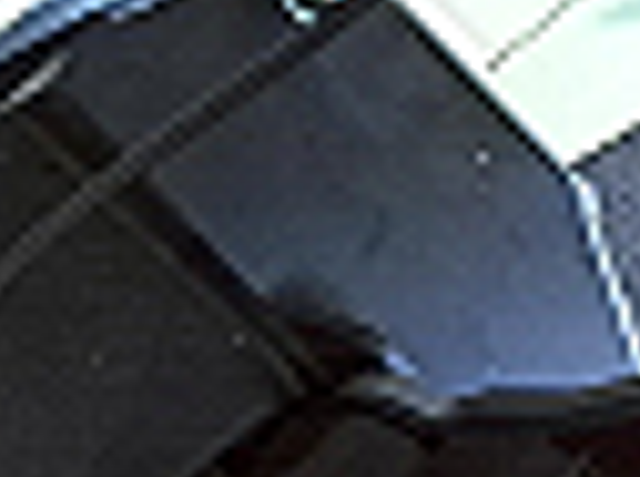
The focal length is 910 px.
1. Work out whether the point at (502,451) or the point at (340,96) is the more distant one.
The point at (340,96)
2. From where the camera stands, is the point at (492,461) or the point at (279,126) closer?
The point at (492,461)
3. I want to know how far the point at (340,96) is from the point at (502,451).
317 mm
4. Need depth of the point at (55,360) from the camera.
472 mm
5. How far off is the point at (55,360) from the point at (492,461)?
254 mm
6. The point at (167,187) and the point at (523,197): which one is nearer to the camera?
The point at (167,187)
7. What is the true 3D distance from the point at (279,126) to the point at (167,187)?
86 mm
